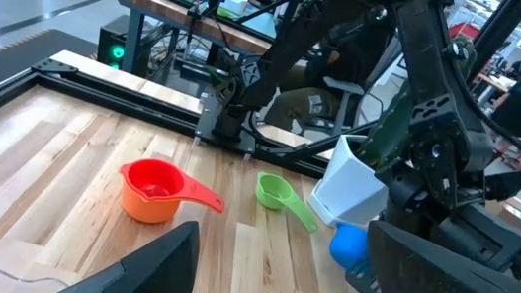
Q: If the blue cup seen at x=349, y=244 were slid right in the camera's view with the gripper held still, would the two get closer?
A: No
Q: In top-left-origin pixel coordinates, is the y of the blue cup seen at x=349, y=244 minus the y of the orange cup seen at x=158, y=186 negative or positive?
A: Positive
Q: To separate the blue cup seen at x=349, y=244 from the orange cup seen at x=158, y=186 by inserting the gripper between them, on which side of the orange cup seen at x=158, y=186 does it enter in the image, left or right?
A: Right
